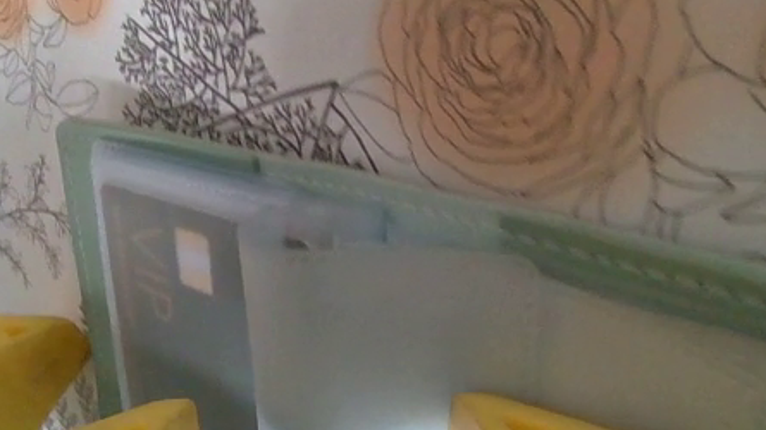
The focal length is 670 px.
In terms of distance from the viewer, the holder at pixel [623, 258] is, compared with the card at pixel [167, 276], closer.
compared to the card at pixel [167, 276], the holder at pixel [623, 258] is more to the right in this shot.
